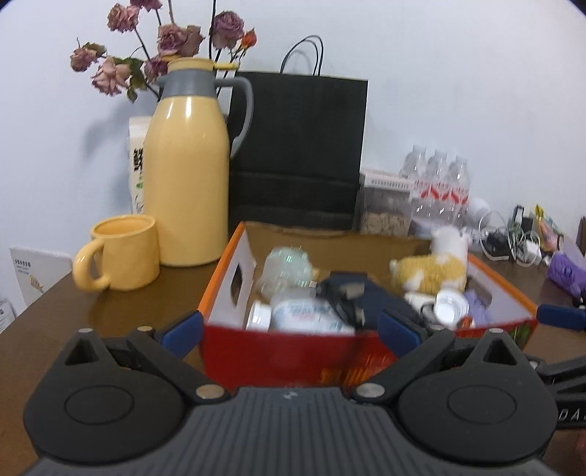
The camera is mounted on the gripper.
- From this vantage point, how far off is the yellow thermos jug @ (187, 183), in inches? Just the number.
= 13.9
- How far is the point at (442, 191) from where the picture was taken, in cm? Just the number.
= 56.6
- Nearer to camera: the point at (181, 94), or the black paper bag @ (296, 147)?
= point at (181, 94)
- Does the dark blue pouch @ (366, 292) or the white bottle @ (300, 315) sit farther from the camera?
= dark blue pouch
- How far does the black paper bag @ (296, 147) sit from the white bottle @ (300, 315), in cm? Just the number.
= 34.8
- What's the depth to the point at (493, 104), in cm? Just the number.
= 52.4
